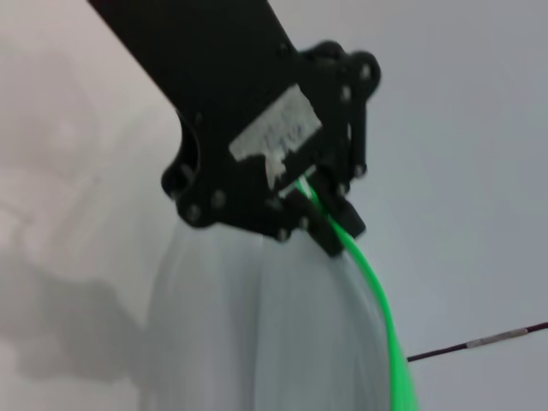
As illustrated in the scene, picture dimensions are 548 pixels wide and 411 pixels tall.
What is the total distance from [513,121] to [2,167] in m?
0.357

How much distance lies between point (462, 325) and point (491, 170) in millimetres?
122

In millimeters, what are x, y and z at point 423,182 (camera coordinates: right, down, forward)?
(122, -20, 441)

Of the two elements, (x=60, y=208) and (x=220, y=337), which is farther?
(x=220, y=337)

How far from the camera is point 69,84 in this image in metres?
0.348

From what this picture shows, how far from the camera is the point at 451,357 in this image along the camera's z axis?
389 millimetres

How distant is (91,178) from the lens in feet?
1.090

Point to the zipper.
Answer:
[377,292]

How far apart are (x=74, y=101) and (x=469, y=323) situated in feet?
1.054

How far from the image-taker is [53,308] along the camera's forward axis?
0.282 meters

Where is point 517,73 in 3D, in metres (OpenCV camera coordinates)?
(0.187, -0.105, 0.413)

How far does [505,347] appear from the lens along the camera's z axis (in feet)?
1.207

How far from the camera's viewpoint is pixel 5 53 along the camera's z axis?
12.54 inches

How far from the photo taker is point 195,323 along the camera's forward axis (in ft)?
1.157

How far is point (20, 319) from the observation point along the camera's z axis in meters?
0.267

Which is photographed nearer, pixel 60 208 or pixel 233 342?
pixel 60 208

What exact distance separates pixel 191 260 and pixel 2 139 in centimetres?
14.2

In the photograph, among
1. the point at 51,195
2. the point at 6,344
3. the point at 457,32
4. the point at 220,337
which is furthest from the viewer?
the point at 457,32
